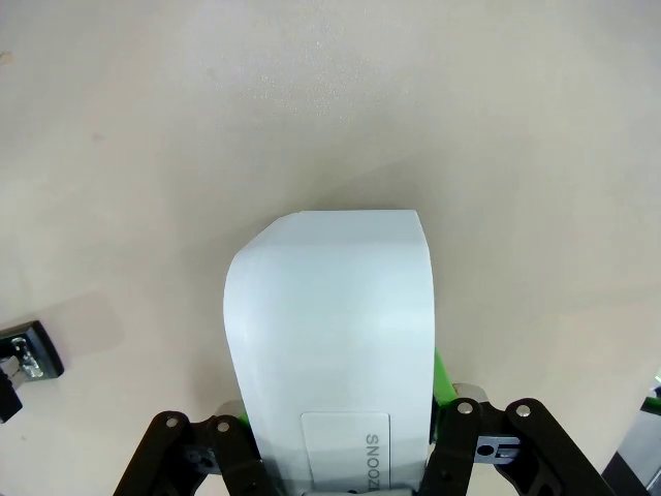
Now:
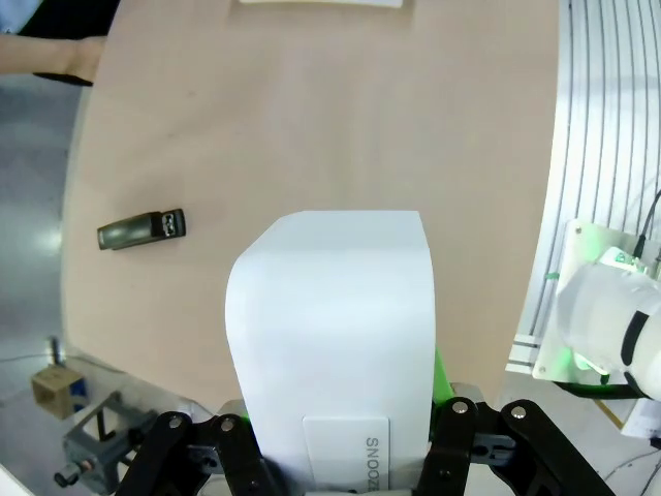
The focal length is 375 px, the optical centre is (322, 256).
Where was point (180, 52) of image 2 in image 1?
out of view
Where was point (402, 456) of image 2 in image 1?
moved
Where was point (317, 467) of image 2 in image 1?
moved
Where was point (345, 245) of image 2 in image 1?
moved
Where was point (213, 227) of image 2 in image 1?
[176, 290]
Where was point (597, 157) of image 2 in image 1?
out of view
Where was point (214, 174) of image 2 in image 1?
[156, 144]
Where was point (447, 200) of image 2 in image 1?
[617, 191]
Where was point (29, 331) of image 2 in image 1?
out of view
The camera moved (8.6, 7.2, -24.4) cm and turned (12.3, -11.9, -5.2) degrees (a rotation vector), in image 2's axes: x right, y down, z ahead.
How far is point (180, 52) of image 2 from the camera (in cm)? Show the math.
Match in image 1: out of view, so can't triangulate
Depth by eye ≈ 39.5 cm
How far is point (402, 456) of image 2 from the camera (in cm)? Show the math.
Match in image 1: it moved, so can't triangulate
Depth by eye ≈ 9.3 cm
